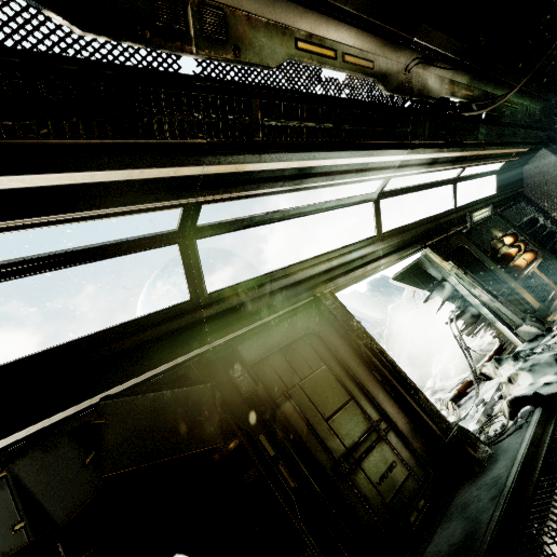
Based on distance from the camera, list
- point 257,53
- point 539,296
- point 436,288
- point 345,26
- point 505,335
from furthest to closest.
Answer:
point 539,296 → point 436,288 → point 505,335 → point 345,26 → point 257,53

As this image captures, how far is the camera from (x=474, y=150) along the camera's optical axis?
728cm

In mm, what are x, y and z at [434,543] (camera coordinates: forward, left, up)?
(3079, -1436, -2437)

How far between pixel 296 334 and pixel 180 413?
1.70 meters

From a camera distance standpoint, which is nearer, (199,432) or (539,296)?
(199,432)

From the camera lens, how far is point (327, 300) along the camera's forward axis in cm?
479

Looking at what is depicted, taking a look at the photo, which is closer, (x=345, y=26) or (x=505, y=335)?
(x=345, y=26)

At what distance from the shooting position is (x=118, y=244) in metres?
3.04

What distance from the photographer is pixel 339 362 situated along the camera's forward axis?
437cm

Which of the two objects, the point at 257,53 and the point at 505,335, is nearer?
the point at 257,53

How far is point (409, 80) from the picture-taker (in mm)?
4784

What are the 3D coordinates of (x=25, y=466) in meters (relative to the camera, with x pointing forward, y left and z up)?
(2.61, 1.82, -1.37)

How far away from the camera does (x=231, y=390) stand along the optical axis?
3.57m

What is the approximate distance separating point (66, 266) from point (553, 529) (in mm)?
4331

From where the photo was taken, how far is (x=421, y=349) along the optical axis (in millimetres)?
19955

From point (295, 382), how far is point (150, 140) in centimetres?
282

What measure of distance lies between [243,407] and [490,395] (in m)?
4.41

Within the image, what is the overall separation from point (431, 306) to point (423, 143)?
59.1 feet

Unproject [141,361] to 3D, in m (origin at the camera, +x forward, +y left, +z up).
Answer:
(3.27, 1.26, -0.77)

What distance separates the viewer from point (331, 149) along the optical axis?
393cm

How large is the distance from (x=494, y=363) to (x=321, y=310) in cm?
395

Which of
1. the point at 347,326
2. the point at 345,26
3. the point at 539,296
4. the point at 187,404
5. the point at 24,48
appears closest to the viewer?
the point at 24,48

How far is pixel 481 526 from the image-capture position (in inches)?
109
